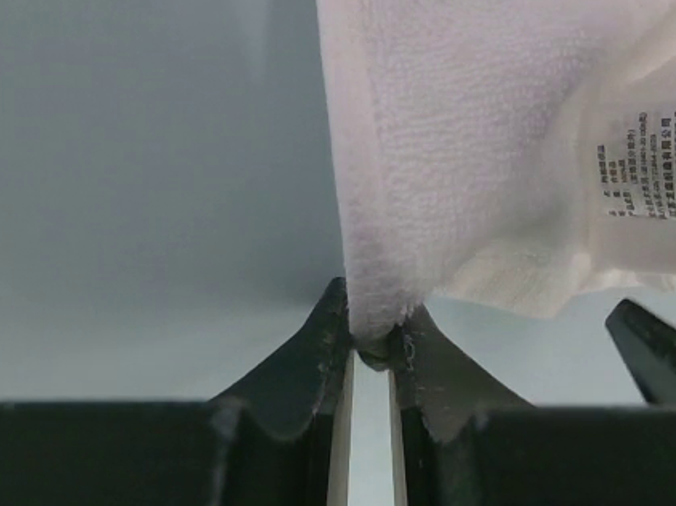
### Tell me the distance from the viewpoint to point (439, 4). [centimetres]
12.9cm

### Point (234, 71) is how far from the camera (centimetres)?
12.7cm

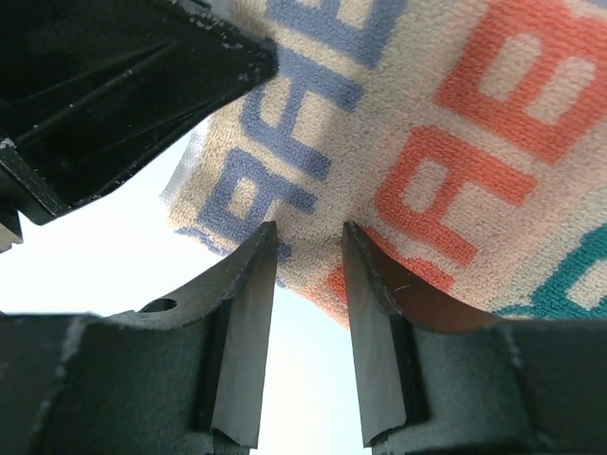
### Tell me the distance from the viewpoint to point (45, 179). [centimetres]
9.2cm

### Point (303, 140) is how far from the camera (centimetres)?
13.6cm

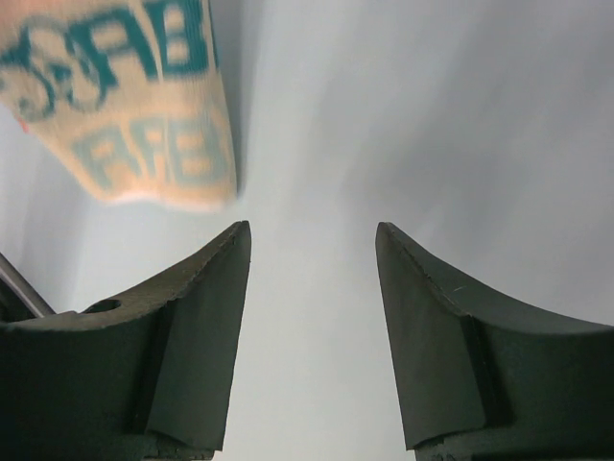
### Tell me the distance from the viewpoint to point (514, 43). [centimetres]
18.4cm

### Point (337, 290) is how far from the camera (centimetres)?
23.6cm

